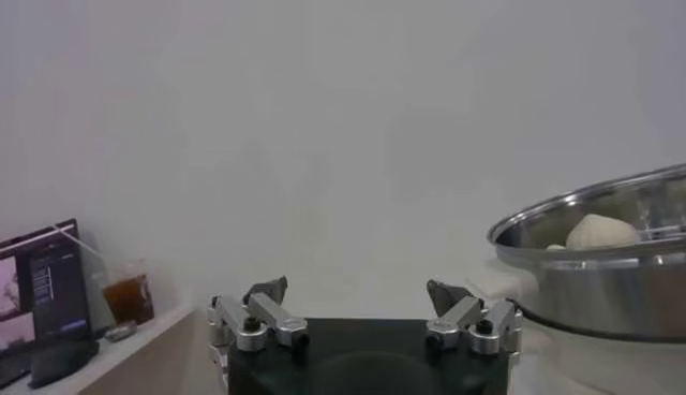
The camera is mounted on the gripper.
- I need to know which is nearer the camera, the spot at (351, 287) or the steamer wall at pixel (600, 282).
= steamer wall at pixel (600, 282)
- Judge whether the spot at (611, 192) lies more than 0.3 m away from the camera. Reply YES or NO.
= YES
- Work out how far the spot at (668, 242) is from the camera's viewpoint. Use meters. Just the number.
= 0.234
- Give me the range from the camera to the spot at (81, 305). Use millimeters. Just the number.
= 723
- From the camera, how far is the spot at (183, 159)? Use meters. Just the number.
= 0.733
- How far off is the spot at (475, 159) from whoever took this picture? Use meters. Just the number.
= 0.681
